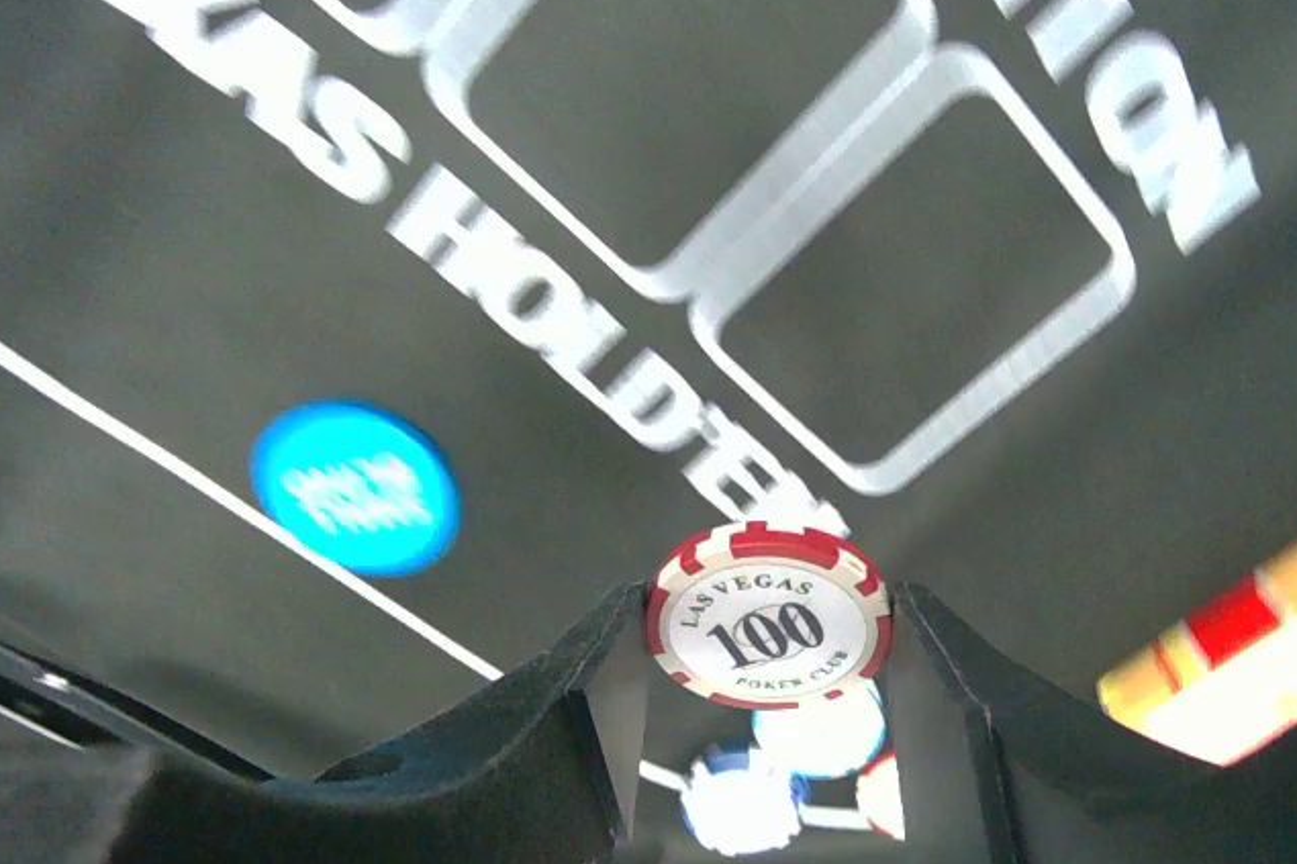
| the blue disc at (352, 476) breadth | 5.6 cm. |
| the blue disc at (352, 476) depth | 23.6 cm. |
